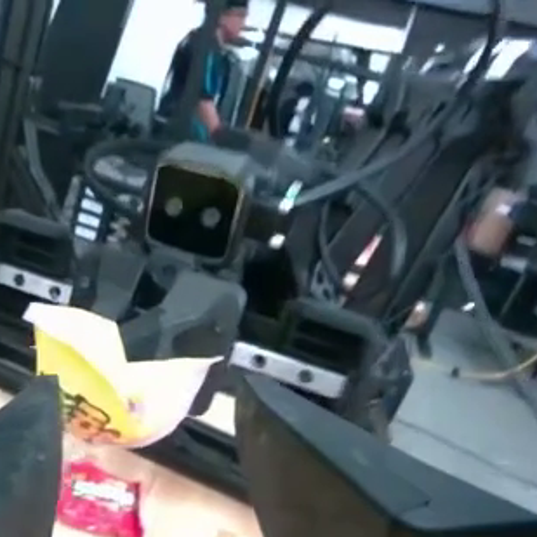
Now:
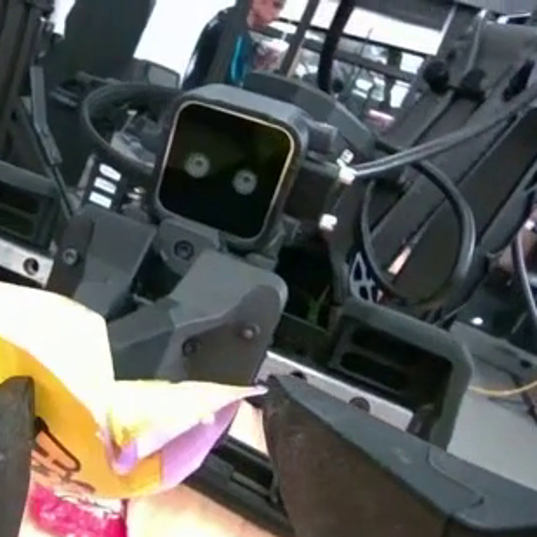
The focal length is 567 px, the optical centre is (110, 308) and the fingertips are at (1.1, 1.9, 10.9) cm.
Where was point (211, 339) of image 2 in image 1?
[192, 334]
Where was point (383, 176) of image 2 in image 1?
[331, 199]
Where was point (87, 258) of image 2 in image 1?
[98, 282]
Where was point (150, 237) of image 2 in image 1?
[143, 263]
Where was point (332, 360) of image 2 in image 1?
[285, 344]
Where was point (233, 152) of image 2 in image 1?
[201, 195]
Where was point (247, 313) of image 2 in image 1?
[216, 314]
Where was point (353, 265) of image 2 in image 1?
[315, 271]
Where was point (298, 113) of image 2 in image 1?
[247, 163]
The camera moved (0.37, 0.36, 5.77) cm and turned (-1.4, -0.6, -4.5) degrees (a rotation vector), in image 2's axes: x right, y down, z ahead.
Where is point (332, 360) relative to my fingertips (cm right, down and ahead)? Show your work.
In image 1: (285, 344)
Lens distortion: small
With the camera's turn undone = (285, 344) rotated by (1.4, 0.6, 4.5) degrees = (288, 344)
Disparity in x = 288 - 332 = -44 px
Pixels from centre = 288 - 110 = 178 px
Depth = (focal length · move right - pixels from centre · move ahead) / disparity = (567 · 0.37 - 178 · 5.77) / (-44) = (209.79 - 1027.06) / (-44) = -817.27 / (-44) = 18.6 cm
Right of the camera = (x - centre x) · depth / focal length = (332 - 110) · 18.6 / 567 = 7.3 cm
Down from the camera = (y - centre y) · depth / focal length = (360 - 308) · 18.6 / 567 = 1.7 cm
From the fingertips = (right, down, depth) - fingertips = (7.3, 1.7, 18.6) - (1.1, 1.9, 10.9) = (6.2, -0.2, 7.7) cm
Would the fingertips close on that exact spot? no
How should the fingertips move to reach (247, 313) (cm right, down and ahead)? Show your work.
In image 1: (216, 314)
Lens distortion: small
With the camera's turn undone = (216, 314) rotated by (1.4, 0.6, 4.5) degrees = (222, 309)
Disparity in x = 222 - 247 = -25 px
Pixels from centre = 222 - 110 = 112 px
Depth = (focal length · move right - pixels from centre · move ahead) / disparity = (567 · 0.37 - 112 · 5.77) / (-25) = (209.79 - 646.24) / (-25) = -436.45 / (-25) = 17.5 cm
Right of the camera = (x - centre x) · depth / focal length = (247 - 110) · 17.5 / 567 = 4.2 cm
Down from the camera = (y - centre y) · depth / focal length = (313 - 308) · 17.5 / 567 = 0.2 cm
From the fingertips = (right, down, depth) - fingertips = (4.2, 0.2, 17.5) - (1.1, 1.9, 10.9) = (3.1, -1.7, 6.6) cm
Would the fingertips close on that exact spot? no
